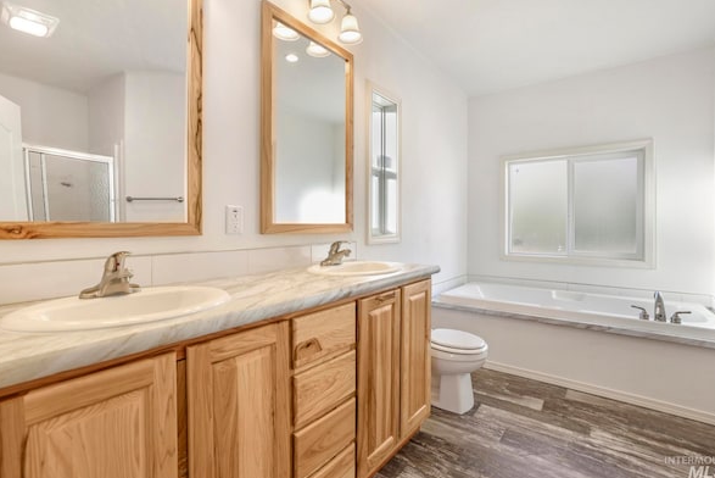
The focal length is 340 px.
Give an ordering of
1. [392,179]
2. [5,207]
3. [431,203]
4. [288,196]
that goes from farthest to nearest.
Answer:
[431,203] > [392,179] > [288,196] > [5,207]

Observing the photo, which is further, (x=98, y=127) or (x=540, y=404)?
(x=540, y=404)

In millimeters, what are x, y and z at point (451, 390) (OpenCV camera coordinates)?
(581, 936, 2104)

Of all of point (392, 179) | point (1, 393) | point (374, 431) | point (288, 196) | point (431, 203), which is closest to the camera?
point (1, 393)

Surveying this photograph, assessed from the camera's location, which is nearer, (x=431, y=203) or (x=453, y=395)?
(x=453, y=395)

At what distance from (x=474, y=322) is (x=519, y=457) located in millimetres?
1169

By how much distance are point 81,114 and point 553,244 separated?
371 centimetres

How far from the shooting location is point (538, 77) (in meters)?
3.22

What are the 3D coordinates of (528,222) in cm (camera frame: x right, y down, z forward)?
(179, -17, 357)

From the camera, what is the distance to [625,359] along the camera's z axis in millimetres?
2211

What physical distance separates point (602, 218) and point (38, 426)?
389 centimetres

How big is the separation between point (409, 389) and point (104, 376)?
4.35ft

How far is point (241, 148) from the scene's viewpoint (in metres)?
1.52

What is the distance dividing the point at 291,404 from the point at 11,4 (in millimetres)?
1412

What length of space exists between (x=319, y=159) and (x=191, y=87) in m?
0.75

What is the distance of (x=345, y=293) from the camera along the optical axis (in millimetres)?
1242

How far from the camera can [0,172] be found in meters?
0.95

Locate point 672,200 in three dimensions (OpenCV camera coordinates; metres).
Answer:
(2.62, -0.32, 2.80)

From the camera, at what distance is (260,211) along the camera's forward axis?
1.60 m

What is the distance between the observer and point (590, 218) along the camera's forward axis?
325cm

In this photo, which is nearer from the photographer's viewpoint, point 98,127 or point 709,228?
point 98,127

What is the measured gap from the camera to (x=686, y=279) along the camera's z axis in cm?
274

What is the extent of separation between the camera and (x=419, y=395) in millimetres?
1766
